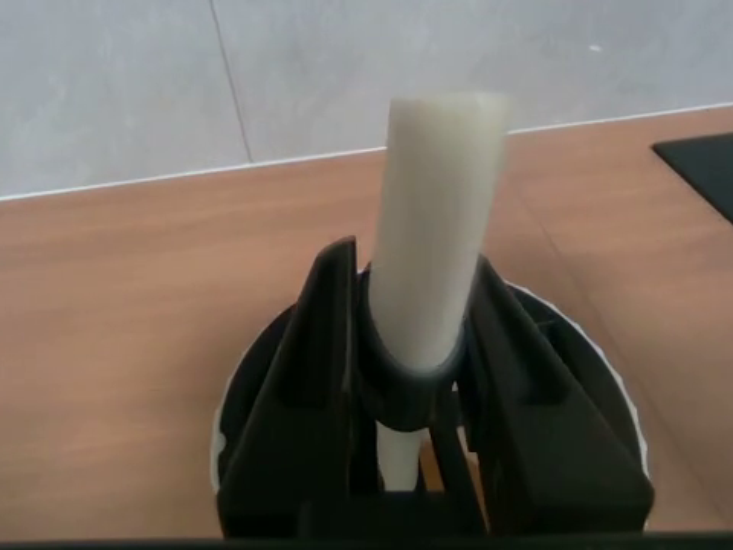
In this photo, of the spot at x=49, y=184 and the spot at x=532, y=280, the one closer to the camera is the spot at x=532, y=280.
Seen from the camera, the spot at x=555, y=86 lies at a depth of 66 cm.
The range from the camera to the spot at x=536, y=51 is 61 cm.
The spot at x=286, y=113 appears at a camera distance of 62 cm.
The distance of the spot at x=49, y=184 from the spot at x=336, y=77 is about 40 cm.
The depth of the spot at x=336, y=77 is 60 cm.
